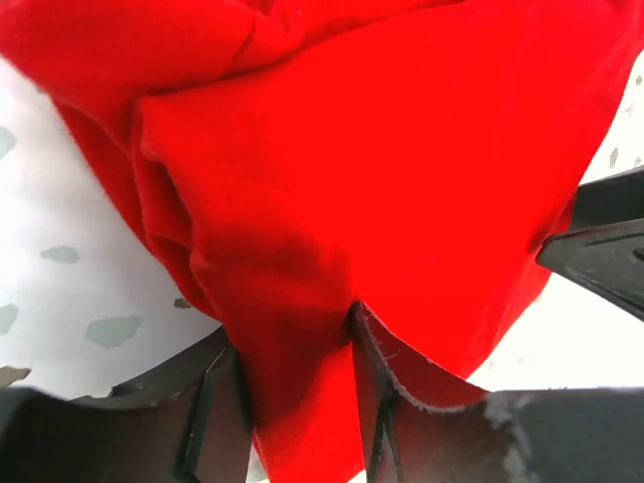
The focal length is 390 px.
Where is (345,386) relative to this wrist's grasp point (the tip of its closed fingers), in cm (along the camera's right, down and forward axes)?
(1.5, 3.2, 0.8)

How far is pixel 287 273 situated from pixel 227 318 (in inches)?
0.83

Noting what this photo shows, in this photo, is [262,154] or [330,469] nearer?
[262,154]

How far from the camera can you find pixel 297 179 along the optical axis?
11.4 cm

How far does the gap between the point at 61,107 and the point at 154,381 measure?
6.6cm

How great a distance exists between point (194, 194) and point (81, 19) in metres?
0.042

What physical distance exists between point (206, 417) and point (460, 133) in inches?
5.23

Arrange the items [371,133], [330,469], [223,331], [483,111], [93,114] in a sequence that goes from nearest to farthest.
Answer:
[93,114], [223,331], [371,133], [483,111], [330,469]

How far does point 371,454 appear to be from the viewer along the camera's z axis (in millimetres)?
87

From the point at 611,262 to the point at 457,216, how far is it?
67 millimetres

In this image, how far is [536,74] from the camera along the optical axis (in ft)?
0.555

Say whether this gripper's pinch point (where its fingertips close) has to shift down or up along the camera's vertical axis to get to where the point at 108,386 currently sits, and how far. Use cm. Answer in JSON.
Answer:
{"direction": "down", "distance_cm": 2.2}

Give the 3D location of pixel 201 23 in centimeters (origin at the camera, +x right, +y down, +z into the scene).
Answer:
(-2.9, -5.1, 8.9)

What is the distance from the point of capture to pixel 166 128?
0.091 metres

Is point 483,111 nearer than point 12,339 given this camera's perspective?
No

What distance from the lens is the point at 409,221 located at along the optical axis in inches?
5.99

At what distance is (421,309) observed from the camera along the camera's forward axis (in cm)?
17.5

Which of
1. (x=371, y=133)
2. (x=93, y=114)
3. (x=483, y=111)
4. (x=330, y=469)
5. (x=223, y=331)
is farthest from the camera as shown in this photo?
(x=330, y=469)

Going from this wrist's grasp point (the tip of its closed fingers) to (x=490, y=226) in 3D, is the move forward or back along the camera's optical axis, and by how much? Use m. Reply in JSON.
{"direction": "forward", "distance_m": 0.036}

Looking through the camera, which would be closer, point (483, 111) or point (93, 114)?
point (93, 114)

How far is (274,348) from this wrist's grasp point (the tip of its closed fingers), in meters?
0.031

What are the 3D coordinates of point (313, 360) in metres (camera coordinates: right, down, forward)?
(-0.005, 0.039, 0.133)

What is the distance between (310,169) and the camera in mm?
117

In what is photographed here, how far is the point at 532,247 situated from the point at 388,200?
0.123m

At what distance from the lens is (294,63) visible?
10.9cm

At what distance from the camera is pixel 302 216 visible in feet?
0.377

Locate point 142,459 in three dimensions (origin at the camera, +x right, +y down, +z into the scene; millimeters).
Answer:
(-26, 30, 54)
